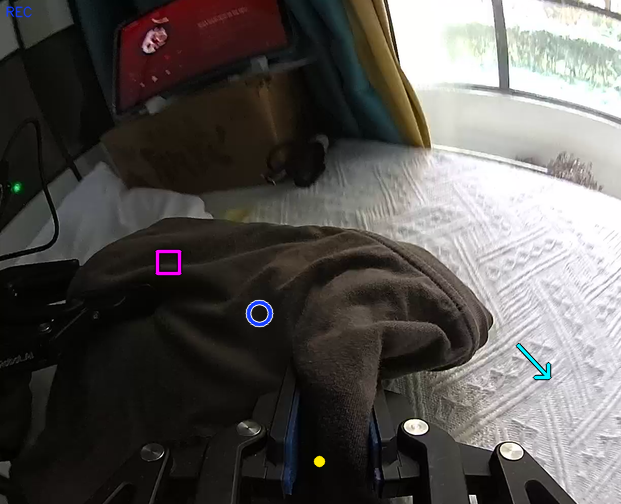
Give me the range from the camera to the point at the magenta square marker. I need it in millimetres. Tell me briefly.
About 150 mm from the camera.
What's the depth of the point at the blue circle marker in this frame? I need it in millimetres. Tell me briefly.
Roughly 120 mm.
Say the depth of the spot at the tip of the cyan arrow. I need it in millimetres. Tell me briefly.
Its depth is about 121 mm.
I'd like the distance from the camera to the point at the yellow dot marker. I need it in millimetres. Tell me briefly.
The camera is 72 mm from the point at the yellow dot marker.
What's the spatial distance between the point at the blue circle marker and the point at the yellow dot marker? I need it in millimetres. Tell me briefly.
Straight line: 62 mm.
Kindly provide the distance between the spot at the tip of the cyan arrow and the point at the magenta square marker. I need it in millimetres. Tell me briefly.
It's about 210 mm.
